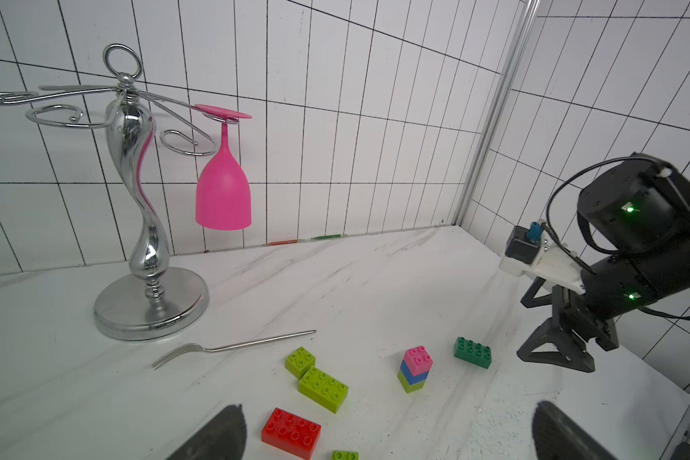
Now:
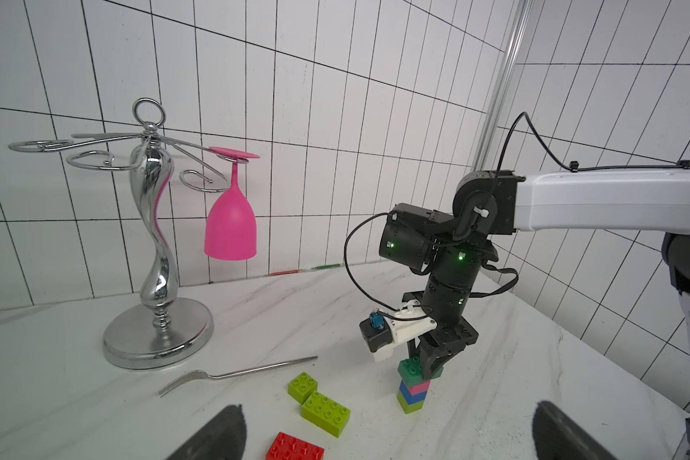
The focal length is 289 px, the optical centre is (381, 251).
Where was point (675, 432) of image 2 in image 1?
[674, 412]
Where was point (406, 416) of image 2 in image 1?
[406, 394]
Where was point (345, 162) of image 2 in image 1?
[346, 125]
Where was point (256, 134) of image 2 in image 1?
[248, 92]
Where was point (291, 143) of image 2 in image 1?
[287, 103]
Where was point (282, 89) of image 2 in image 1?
[276, 39]
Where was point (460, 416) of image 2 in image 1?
[459, 393]
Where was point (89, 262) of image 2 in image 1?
[77, 229]
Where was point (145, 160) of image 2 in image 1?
[122, 117]
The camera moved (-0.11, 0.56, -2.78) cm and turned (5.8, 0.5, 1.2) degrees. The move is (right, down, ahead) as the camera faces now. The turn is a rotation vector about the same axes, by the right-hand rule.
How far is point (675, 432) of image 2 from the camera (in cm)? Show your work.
Same point in image 1: (674, 412)
Lens distortion: small, but non-square pixels can throw off triangulation
Estimated depth ≈ 53.3 cm
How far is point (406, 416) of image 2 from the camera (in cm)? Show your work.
Same point in image 1: (406, 394)
Lens distortion: small, but non-square pixels can throw off triangulation
Estimated depth ≈ 44.6 cm
